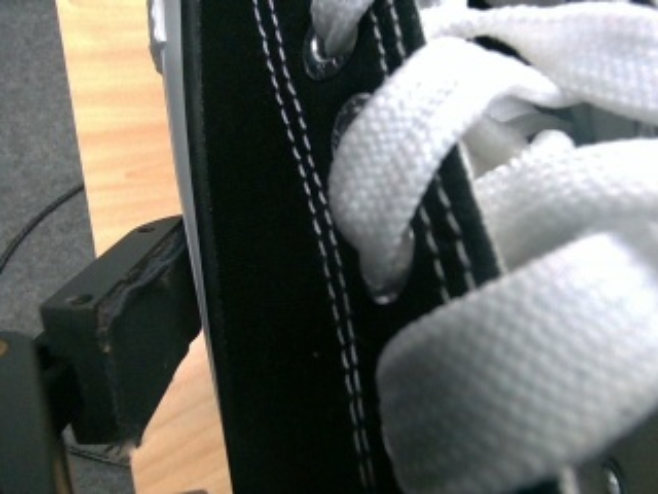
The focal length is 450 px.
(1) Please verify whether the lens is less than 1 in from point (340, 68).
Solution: no
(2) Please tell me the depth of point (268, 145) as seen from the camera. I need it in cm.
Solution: 7.5 cm
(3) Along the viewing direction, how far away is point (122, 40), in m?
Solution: 0.369 m
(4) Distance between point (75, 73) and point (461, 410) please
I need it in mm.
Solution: 398 mm
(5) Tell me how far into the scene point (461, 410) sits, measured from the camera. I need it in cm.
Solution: 4.9 cm
